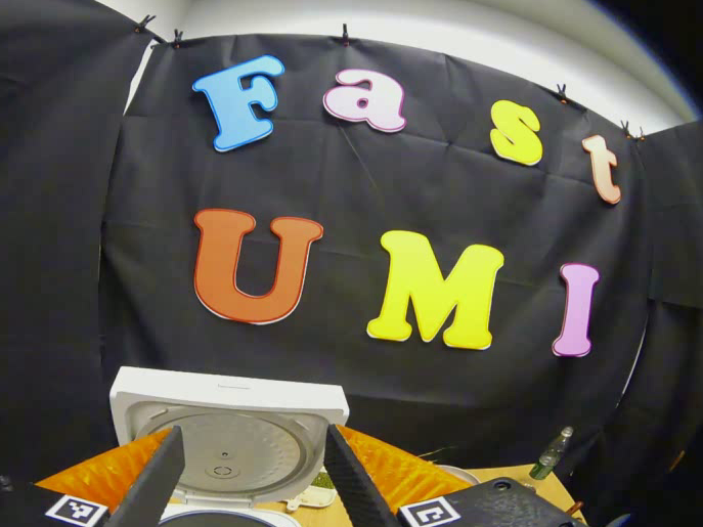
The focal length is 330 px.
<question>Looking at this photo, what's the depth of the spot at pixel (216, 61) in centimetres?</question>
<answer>74.0 cm</answer>
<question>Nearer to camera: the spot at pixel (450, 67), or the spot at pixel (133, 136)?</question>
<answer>the spot at pixel (133, 136)</answer>
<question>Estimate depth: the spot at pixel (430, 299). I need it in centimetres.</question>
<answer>78.3 cm</answer>
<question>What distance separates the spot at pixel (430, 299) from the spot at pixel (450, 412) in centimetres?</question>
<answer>35.0 cm</answer>
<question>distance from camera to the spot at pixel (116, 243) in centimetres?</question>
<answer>67.9 cm</answer>
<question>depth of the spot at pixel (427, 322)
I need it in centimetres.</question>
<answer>77.9 cm</answer>
